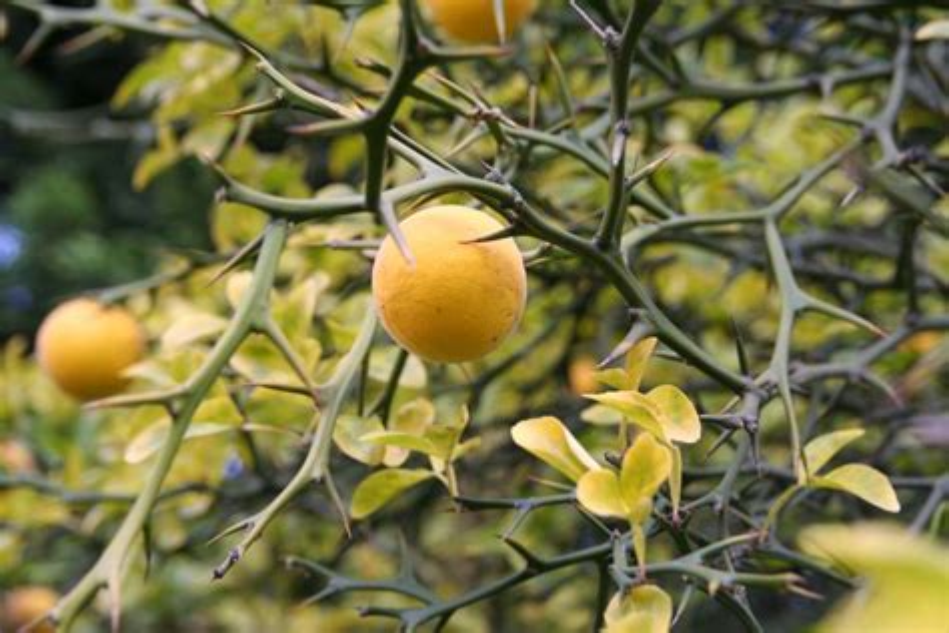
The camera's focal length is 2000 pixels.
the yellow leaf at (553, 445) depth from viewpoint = 0.538 metres.
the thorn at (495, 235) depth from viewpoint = 0.540 metres.
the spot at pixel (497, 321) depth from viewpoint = 0.586 metres.
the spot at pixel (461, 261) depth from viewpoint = 0.571 metres.
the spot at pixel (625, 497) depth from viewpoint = 0.529 metres.
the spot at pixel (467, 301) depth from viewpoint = 0.574 metres.
